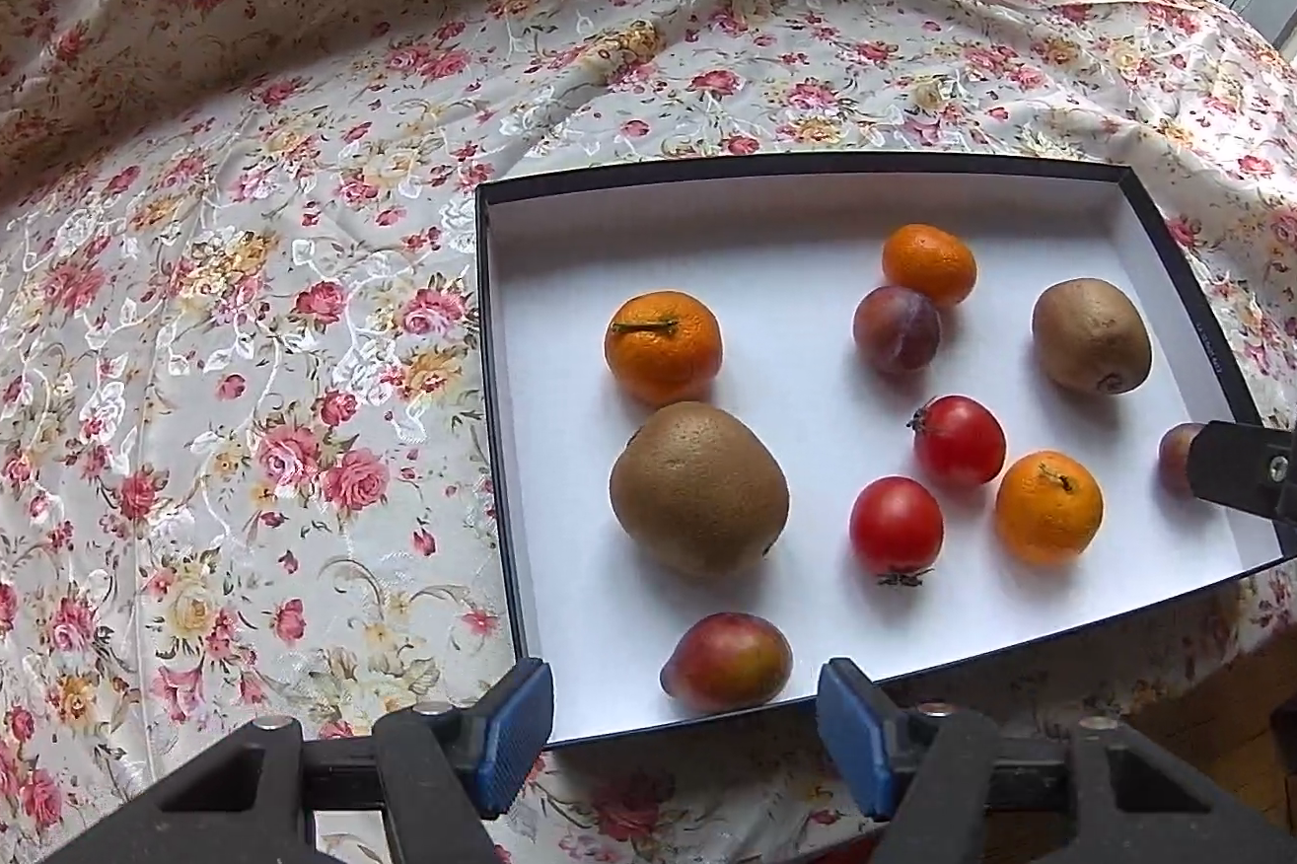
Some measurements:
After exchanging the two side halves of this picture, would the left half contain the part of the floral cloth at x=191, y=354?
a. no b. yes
a. no
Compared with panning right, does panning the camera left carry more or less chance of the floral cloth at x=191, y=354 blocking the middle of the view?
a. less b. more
b. more
